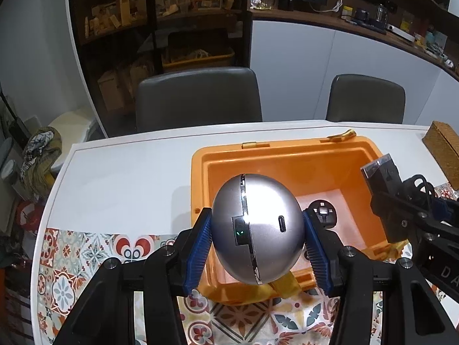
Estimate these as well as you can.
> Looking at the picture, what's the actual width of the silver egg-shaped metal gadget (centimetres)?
Approximately 5.1 cm
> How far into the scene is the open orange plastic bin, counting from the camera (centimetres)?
Approximately 31.2 cm
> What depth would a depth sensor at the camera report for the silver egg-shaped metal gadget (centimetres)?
Approximately 9.5 cm
